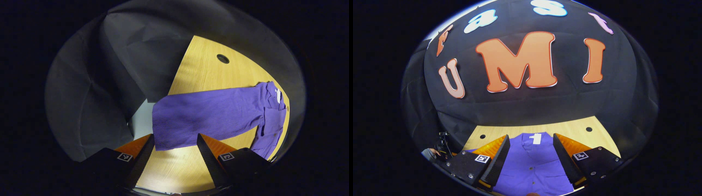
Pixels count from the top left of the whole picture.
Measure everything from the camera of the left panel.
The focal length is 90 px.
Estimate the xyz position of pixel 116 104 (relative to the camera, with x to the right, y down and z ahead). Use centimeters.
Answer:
(-36.4, 3.4, 46.6)

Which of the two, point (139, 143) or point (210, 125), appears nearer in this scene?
point (139, 143)

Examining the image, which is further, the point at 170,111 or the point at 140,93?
the point at 140,93

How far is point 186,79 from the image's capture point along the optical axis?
219mm

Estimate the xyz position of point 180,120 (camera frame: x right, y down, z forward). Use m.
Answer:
(0.014, 0.048, 0.180)

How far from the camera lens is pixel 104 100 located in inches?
13.06

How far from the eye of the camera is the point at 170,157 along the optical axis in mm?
151

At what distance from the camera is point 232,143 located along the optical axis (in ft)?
0.536

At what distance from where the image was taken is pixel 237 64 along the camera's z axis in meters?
0.265

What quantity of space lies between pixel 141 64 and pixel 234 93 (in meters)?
0.491

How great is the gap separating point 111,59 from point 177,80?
0.442m

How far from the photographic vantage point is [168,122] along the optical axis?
17.5cm

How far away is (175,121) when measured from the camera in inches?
6.99

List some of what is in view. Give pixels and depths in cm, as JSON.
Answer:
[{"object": "wooden table", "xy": [202, 73], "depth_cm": 22.6}]

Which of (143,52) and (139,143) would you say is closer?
(139,143)

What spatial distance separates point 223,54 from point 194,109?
29.9 cm

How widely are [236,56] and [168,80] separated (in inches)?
18.06

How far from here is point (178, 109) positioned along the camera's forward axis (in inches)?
7.45
